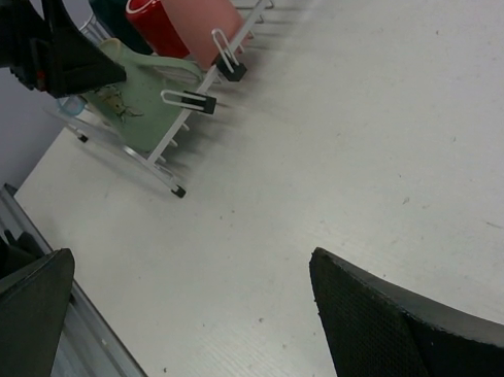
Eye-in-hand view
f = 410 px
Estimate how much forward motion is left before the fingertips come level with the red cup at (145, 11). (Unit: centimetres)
~41.8 cm.
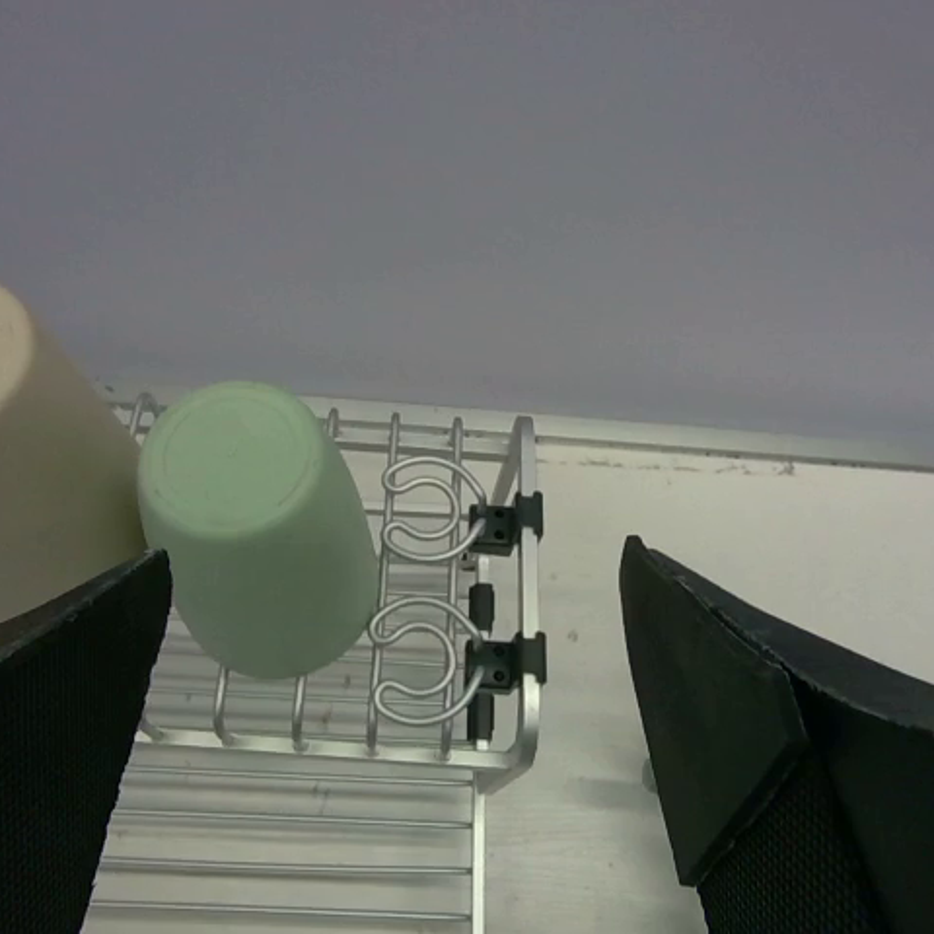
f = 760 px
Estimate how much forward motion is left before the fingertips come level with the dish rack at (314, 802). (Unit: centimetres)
~8.6 cm.
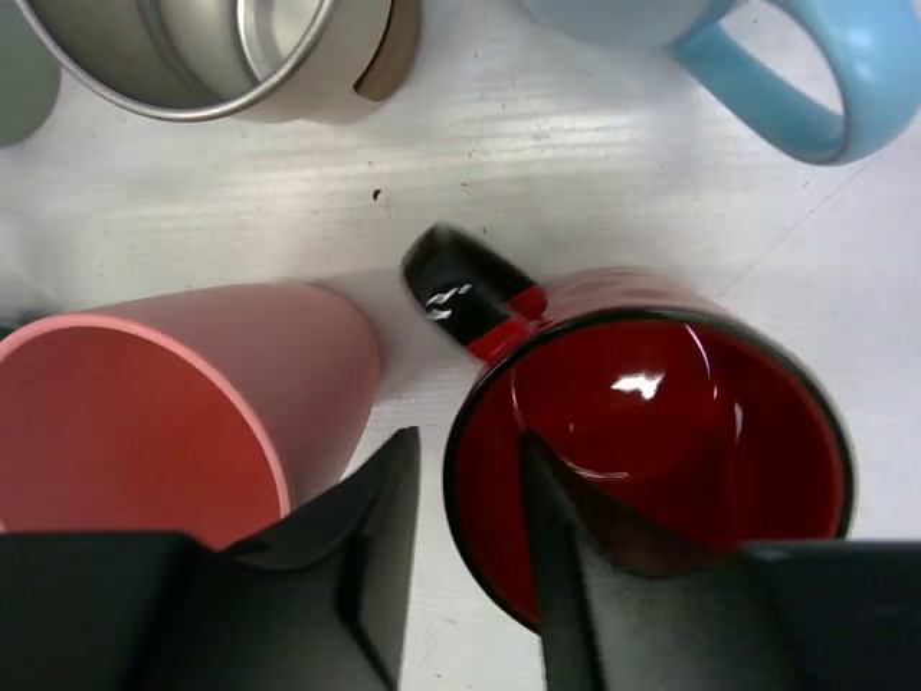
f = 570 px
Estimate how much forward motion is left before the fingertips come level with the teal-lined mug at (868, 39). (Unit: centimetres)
~1.4 cm.
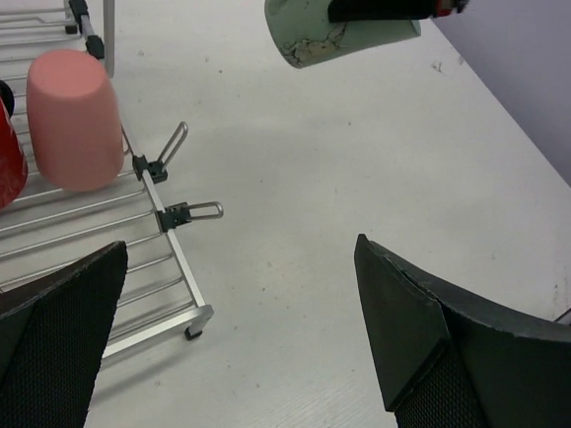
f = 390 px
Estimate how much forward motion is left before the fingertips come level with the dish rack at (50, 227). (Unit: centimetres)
~14.8 cm.
